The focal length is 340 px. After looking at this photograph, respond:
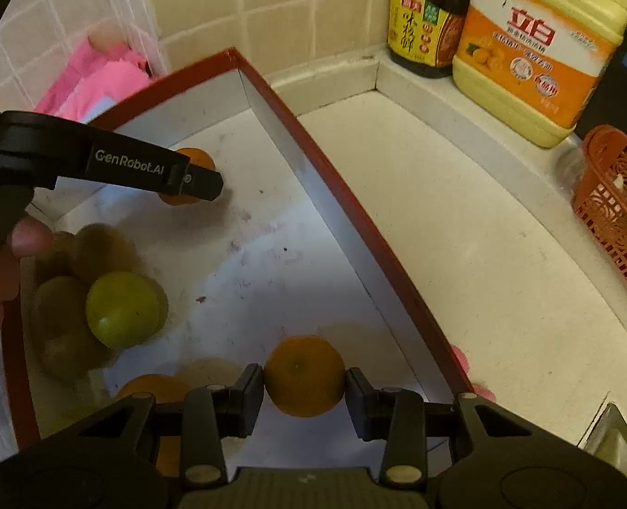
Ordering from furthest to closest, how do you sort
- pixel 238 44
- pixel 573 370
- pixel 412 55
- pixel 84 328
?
pixel 412 55, pixel 238 44, pixel 573 370, pixel 84 328

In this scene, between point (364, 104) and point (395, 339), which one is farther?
point (364, 104)

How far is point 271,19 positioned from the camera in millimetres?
262

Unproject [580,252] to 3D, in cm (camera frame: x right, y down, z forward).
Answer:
(26.3, -1.0, 26.3)

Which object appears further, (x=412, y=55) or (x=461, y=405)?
(x=412, y=55)

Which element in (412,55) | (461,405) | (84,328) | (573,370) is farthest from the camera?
(412,55)

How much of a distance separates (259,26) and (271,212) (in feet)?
0.609

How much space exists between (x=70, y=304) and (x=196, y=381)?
0.309 ft

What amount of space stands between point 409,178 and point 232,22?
220 millimetres

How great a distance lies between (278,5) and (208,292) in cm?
26.1

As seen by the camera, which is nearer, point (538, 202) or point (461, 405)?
point (461, 405)

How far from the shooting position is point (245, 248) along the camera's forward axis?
0.221 meters

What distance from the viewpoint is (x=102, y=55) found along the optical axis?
12.12 inches

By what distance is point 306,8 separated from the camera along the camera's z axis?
0.270 m

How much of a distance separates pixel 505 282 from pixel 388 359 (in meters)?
0.154

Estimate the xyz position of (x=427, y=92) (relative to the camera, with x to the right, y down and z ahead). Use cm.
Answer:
(12.5, -18.2, 33.5)

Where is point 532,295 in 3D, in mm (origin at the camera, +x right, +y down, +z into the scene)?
(195, 31, 257)

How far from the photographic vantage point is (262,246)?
8.68 inches

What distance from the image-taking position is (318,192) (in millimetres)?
205

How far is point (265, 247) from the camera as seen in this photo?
220 millimetres

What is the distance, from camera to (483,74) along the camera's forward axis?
0.924 ft

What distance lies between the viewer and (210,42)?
24.7cm

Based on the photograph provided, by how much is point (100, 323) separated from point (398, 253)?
0.736 feet
